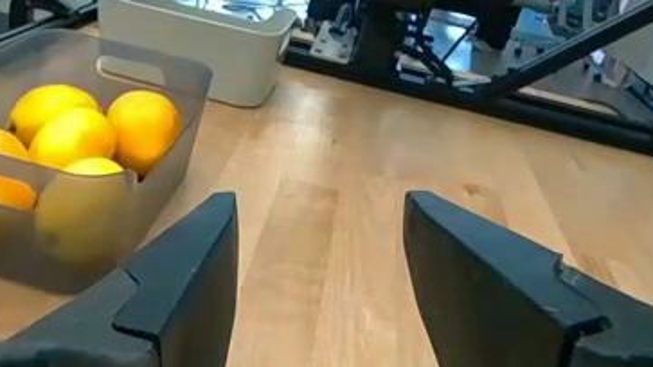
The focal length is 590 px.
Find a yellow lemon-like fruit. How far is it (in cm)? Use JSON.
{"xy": [74, 137], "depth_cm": 36.2}
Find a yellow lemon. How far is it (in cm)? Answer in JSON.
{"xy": [143, 112], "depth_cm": 40.4}
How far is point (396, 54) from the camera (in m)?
0.72
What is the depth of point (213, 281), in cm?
8.6
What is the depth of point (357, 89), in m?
0.71
